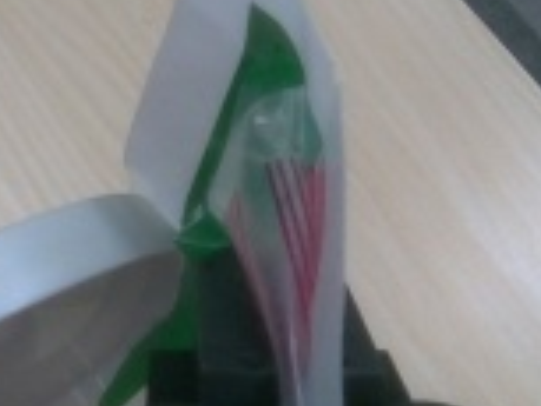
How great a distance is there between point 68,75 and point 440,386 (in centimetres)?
21.0

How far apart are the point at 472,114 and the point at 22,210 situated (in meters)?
0.245

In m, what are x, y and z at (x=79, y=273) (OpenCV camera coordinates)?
(-0.025, 0.009, 0.096)

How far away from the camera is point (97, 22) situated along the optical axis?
14.29 inches

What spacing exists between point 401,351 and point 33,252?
25.5cm

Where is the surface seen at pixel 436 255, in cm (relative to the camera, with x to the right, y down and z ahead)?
(7.5, 2.5, 36.4)

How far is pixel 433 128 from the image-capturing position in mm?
409

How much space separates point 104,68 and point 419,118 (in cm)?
16.3

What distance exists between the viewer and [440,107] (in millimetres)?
419

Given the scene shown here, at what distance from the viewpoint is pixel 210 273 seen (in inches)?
3.63

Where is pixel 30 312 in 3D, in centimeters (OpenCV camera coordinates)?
(-3.1, 1.4, 9.5)

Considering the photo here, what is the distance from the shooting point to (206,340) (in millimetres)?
81

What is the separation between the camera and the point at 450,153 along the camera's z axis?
40.3 cm

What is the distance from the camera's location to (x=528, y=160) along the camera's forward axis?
16.58 inches

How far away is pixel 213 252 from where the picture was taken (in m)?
0.095

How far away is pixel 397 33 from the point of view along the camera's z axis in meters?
0.440

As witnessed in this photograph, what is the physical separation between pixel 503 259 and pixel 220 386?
32.2cm

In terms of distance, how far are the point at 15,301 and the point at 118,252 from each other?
1.4 centimetres
